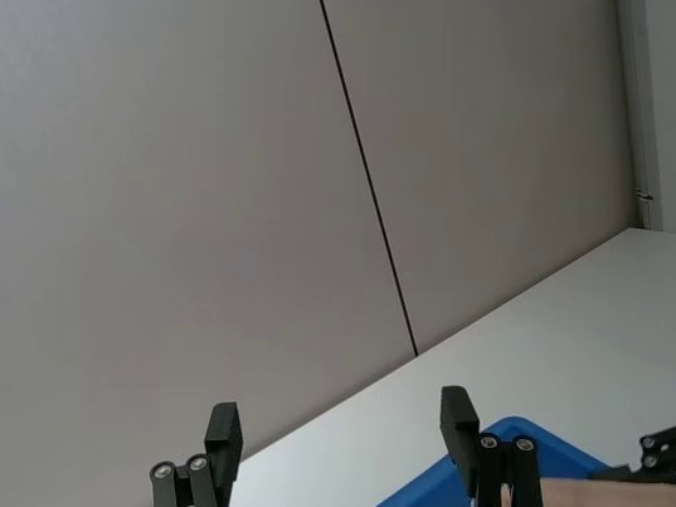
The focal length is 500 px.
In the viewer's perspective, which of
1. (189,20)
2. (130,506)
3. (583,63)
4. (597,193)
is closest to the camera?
(189,20)

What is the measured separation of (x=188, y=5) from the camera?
0.420 meters

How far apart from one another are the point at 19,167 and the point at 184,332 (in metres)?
0.197

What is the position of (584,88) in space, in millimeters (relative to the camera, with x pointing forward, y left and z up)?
(682, -339, 227)

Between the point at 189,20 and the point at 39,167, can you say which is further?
the point at 189,20

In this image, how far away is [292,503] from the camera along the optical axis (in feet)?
1.447

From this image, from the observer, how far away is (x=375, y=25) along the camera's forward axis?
0.512 m

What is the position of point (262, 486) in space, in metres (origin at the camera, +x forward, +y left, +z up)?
(0.472, 0.072, -0.221)

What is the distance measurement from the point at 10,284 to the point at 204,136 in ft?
0.662

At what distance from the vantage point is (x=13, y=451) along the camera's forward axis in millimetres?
408

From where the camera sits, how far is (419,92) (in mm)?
552

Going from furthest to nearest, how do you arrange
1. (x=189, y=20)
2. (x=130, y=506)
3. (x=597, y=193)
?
1. (x=597, y=193)
2. (x=130, y=506)
3. (x=189, y=20)

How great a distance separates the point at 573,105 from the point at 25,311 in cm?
68.7

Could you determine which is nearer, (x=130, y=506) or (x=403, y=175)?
(x=130, y=506)

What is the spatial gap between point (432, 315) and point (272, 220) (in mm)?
245

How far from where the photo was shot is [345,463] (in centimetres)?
47.4

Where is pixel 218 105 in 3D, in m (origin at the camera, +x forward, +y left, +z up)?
(0.447, 0.109, 0.136)

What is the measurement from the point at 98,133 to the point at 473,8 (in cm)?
43.3

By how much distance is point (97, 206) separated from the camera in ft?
1.349

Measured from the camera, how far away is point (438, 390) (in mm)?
538

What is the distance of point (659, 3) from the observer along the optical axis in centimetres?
62.5

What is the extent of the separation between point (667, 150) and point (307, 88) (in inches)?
20.43

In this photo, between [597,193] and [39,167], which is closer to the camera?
[39,167]
